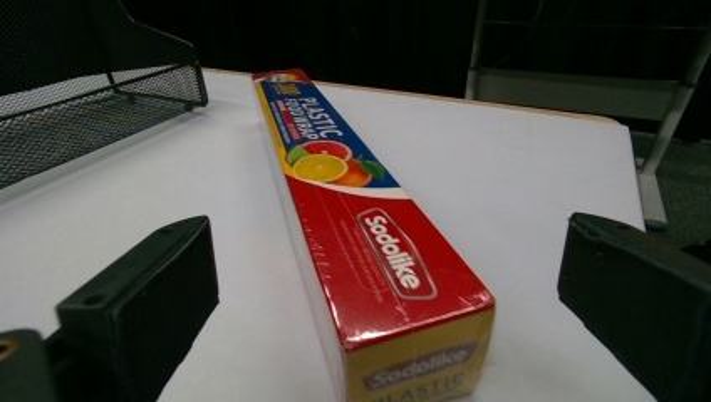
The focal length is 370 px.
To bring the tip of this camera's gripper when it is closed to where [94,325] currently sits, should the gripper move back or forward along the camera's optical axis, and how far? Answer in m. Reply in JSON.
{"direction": "back", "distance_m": 0.056}

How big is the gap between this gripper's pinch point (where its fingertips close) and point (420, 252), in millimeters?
33

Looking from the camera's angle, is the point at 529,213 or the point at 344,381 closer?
the point at 344,381

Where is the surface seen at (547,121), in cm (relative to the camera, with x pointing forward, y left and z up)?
(38.5, -20.6, 8.6)

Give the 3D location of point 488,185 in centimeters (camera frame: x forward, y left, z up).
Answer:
(28.8, -10.7, 1.4)

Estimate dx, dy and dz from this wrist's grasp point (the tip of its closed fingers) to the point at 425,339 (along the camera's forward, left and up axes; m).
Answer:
(0.003, -0.014, -0.035)

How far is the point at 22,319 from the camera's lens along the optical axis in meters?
0.187

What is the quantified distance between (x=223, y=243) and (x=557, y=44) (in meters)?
1.619

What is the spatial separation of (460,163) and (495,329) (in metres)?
0.170

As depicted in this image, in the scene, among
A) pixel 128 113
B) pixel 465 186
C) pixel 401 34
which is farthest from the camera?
pixel 401 34

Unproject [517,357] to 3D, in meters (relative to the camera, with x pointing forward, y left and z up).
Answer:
(0.167, -0.075, -0.072)

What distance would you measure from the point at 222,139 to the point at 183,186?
0.088 meters

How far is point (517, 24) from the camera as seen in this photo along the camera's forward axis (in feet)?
4.641

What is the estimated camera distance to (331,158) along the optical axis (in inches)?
7.97

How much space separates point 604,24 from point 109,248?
5.553ft

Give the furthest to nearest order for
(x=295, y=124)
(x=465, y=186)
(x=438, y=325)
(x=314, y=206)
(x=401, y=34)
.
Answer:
(x=401, y=34)
(x=465, y=186)
(x=295, y=124)
(x=314, y=206)
(x=438, y=325)

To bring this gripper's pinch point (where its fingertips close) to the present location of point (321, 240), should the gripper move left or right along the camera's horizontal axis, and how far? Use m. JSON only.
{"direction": "left", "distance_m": 0.022}

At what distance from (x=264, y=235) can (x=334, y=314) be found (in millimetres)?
136

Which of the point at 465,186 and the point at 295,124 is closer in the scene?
the point at 295,124

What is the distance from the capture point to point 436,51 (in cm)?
153.6

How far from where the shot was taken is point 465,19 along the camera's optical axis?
1.447 m

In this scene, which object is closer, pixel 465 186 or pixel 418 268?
pixel 418 268

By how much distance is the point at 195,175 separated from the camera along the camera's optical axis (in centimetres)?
31.0

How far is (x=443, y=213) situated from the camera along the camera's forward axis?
0.259 metres

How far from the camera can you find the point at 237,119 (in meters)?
0.411

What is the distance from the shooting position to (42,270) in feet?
0.709

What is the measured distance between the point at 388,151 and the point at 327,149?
0.138m
